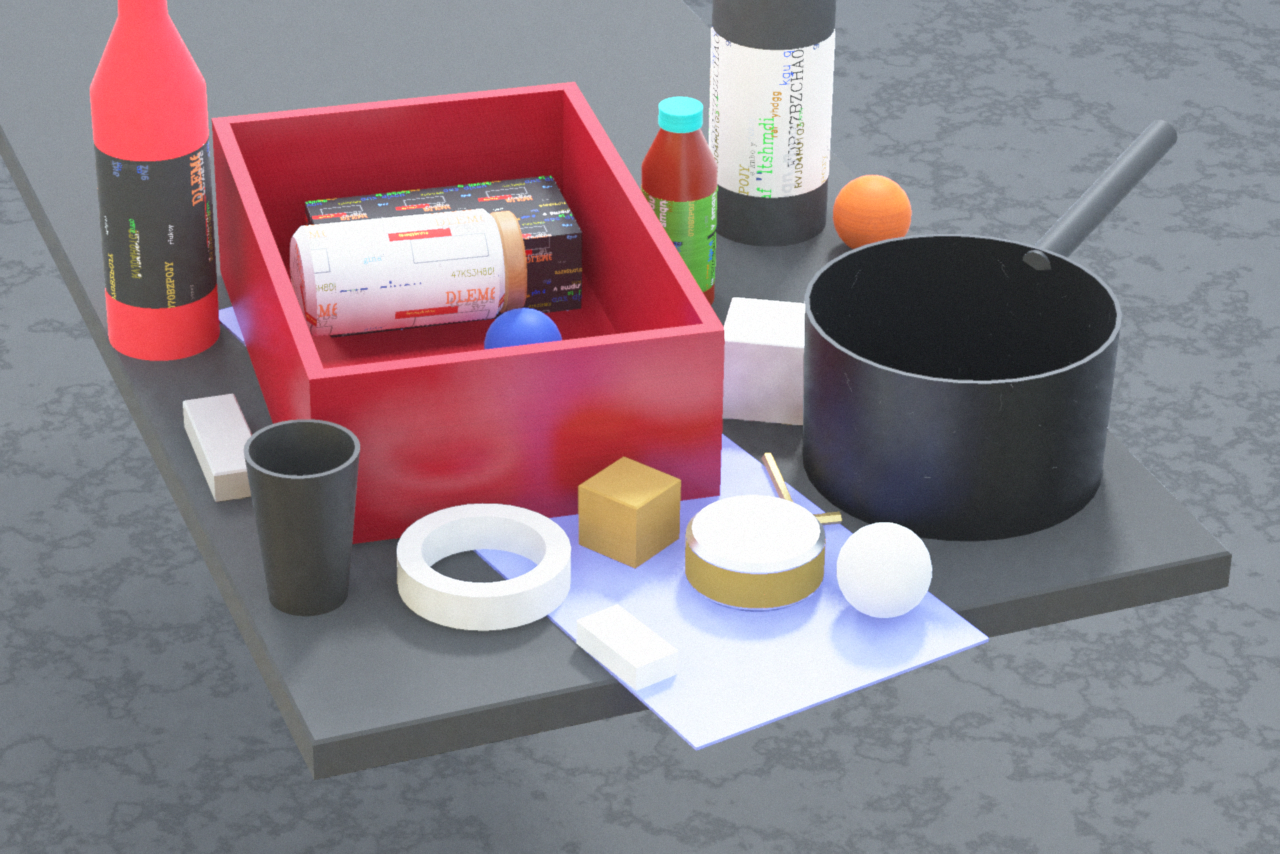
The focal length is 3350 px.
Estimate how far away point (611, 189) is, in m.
2.268
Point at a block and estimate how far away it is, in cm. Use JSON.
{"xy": [627, 647], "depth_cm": 194.9}
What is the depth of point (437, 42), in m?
2.743
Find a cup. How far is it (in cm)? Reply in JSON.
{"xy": [304, 511], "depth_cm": 196.0}
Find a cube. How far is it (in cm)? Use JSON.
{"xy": [629, 512], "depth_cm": 203.4}
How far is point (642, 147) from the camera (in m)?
2.575
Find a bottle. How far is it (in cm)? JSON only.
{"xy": [684, 187], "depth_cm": 229.1}
